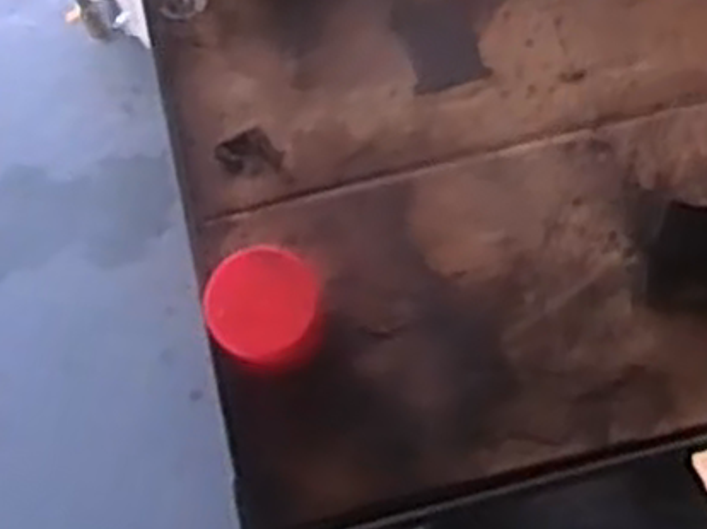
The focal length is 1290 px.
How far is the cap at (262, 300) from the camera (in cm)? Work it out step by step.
Edges: (262, 244), (262, 371)
True size ≈ 7.3 cm
Size in the image = 371 − 244 = 127 px
Depth = focal length × true size / size in the image = 1290 × 7.3 / 127 = 74.1 cm
